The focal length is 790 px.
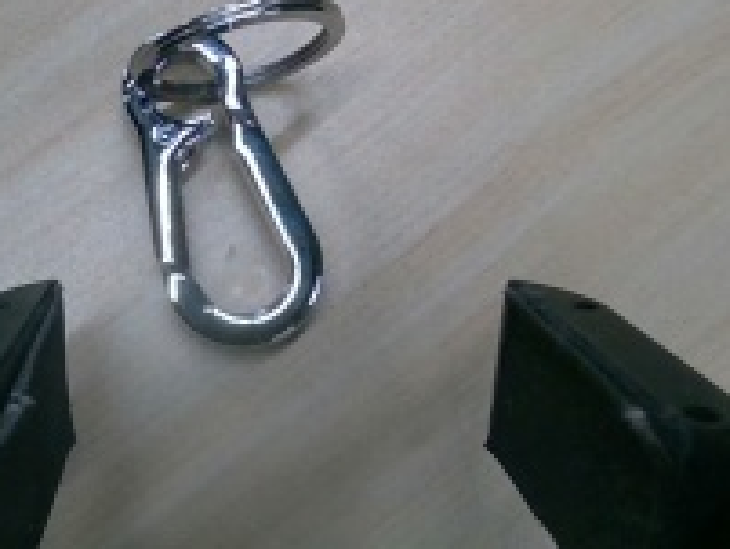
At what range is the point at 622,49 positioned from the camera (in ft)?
0.463

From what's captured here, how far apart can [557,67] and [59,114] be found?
0.265ft

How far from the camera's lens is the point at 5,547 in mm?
67

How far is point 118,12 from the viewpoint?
0.121 metres

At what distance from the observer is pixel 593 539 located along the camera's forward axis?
82 mm

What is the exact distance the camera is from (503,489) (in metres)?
0.122

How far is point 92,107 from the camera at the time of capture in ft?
0.384

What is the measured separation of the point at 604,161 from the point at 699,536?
7.5 cm

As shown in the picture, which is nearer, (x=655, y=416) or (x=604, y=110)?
(x=655, y=416)

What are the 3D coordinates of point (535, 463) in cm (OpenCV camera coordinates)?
(1.8, 2.1, 9.2)

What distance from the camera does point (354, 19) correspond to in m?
0.131

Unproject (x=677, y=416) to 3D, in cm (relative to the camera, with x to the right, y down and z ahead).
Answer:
(2.6, 1.2, 7.2)

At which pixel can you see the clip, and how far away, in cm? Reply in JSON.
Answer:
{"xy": [230, 223], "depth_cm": 12.1}

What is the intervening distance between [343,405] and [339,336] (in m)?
0.010

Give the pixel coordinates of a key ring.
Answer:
(266, 30)

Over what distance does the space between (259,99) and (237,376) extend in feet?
0.143

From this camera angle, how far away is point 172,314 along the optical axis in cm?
11.5

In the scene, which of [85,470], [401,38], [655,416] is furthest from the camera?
[401,38]
